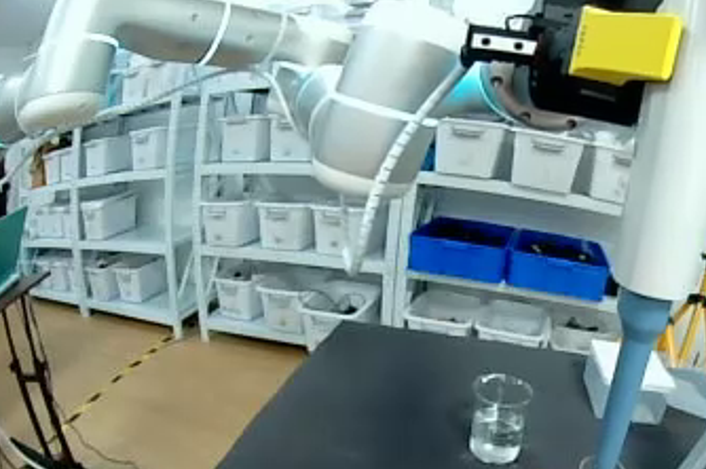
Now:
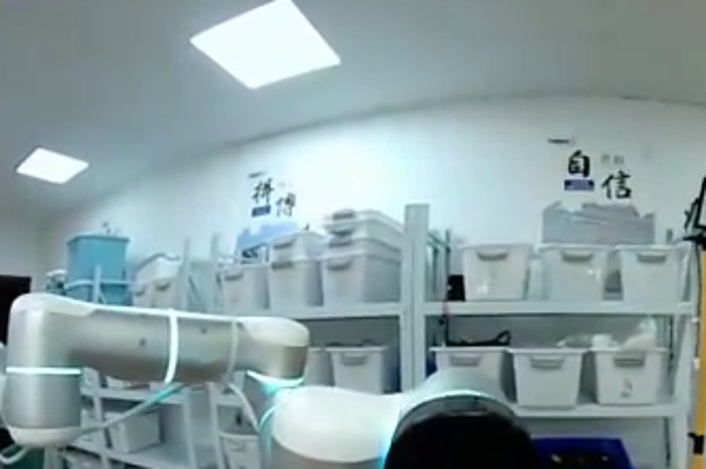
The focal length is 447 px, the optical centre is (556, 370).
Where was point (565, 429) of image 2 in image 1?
[549, 222]
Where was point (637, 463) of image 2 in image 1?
[611, 271]
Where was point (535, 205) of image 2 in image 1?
hidden
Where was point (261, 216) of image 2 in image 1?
out of view
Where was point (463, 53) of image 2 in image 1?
out of view
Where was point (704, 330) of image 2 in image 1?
out of view
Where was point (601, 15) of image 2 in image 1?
out of view
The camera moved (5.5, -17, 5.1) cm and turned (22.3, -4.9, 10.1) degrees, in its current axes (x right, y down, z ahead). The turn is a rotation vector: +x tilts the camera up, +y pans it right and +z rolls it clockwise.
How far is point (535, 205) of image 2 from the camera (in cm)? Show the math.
Match in image 1: hidden, so can't triangulate
Depth by eye: about 227.0 cm
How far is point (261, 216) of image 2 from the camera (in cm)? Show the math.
Match in image 1: out of view, so can't triangulate
Depth by eye: about 224.6 cm
